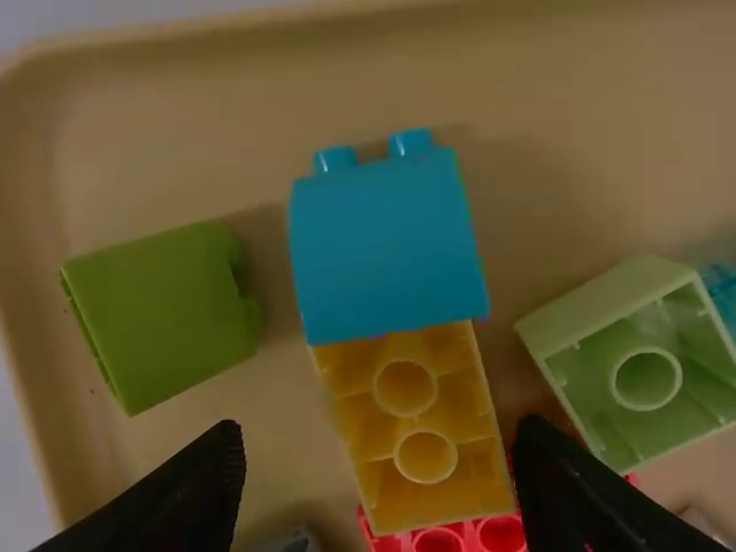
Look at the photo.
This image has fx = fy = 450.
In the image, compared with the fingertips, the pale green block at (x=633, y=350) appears higher.
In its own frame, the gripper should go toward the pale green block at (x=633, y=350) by 0.051 m right and 0.021 m up.
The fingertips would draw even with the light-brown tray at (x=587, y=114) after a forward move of 0.037 m.
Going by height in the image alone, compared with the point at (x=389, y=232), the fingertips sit lower.
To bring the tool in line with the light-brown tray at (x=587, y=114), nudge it right.
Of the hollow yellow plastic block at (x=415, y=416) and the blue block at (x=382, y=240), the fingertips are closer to the hollow yellow plastic block.
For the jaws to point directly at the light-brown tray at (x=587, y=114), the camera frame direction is up.
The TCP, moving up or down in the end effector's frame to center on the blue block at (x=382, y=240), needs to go 0.043 m up.
